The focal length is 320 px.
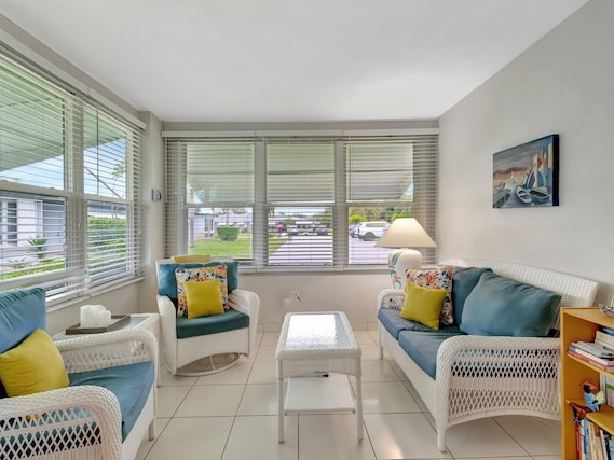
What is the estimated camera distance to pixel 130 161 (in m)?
3.17

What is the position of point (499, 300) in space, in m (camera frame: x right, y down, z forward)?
(1.21, 0.44, 1.99)

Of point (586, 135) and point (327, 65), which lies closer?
point (586, 135)

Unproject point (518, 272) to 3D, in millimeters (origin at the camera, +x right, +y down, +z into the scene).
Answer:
(1494, 297, 2236)

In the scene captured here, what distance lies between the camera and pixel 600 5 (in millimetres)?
1653

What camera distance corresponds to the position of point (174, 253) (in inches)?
145

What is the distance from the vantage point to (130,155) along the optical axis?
3.17 m

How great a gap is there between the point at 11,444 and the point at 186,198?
2811mm

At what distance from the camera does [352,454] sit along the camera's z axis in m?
1.69

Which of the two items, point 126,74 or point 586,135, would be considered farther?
point 126,74

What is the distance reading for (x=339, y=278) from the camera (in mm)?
3637

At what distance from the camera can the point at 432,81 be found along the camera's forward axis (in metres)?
2.65

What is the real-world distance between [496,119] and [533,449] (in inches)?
88.5

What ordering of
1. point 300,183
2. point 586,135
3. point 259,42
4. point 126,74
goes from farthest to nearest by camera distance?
point 300,183 → point 126,74 → point 259,42 → point 586,135

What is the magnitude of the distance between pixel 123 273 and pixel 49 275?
0.95 metres

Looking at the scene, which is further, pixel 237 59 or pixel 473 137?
pixel 473 137

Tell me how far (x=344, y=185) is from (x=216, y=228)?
1.57 meters

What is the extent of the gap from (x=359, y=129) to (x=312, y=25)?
1810mm

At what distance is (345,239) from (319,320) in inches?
56.2

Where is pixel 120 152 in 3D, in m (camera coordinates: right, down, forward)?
(-1.75, -0.73, 2.99)

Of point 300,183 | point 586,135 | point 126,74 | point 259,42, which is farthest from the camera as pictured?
point 300,183

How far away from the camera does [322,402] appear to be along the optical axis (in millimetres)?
1847

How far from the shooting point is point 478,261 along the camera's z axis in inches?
107
